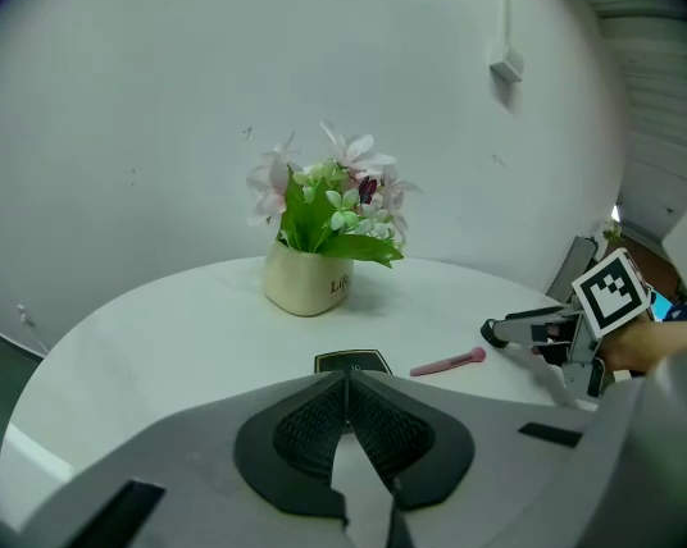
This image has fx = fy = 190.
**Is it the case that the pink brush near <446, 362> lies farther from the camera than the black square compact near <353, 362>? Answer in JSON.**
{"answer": true}

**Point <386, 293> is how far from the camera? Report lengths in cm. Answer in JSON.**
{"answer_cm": 30.5}

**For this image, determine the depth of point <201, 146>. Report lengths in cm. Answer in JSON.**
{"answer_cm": 25.4}

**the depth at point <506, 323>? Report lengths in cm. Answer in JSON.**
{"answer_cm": 20.8}

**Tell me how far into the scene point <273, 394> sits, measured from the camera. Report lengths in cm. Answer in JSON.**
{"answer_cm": 7.6}

